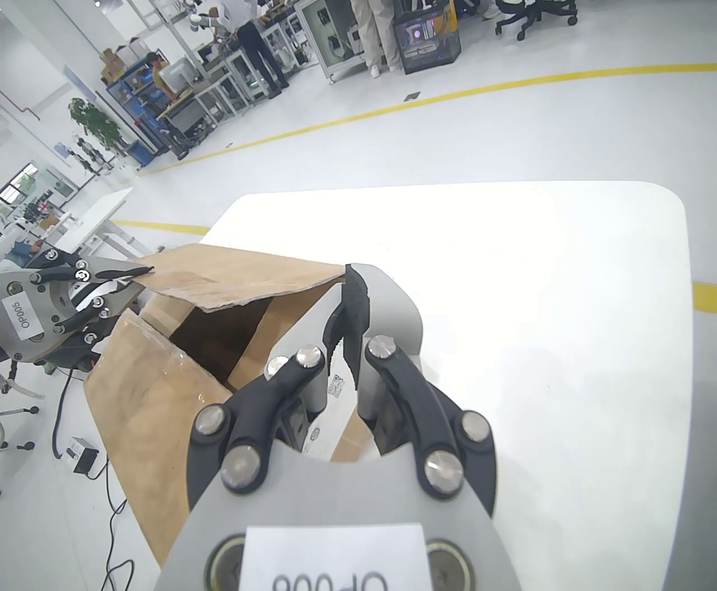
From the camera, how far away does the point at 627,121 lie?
1136 millimetres

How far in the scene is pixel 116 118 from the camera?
14.865 ft

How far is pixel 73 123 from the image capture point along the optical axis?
4429mm

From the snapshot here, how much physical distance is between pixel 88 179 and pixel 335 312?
23.658ft

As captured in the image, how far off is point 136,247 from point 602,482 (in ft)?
8.337

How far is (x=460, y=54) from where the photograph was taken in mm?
2285

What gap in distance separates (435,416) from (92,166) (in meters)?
7.217

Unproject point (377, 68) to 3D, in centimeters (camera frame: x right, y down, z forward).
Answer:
(30.6, -229.0, 276.1)

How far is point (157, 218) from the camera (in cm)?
317.7

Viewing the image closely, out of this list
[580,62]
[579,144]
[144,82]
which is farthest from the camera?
[144,82]

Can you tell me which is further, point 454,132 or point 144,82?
point 144,82

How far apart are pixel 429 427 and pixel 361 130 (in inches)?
100.58

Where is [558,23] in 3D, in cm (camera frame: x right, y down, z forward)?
(169.9, -210.2, 190.6)

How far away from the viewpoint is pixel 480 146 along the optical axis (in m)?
1.478

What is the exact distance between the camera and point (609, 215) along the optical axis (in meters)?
0.318

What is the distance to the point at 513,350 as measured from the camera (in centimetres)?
28.4

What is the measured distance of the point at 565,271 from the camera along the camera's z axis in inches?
12.13

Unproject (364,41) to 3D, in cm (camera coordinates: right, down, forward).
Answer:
(15.9, -247.8, 261.8)

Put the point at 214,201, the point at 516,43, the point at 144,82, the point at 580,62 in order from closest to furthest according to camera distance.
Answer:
the point at 580,62 → the point at 516,43 → the point at 214,201 → the point at 144,82

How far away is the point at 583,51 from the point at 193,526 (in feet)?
8.896

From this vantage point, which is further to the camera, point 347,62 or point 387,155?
point 347,62

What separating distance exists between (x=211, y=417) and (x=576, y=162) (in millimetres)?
1619

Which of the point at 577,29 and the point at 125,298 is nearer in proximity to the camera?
the point at 125,298
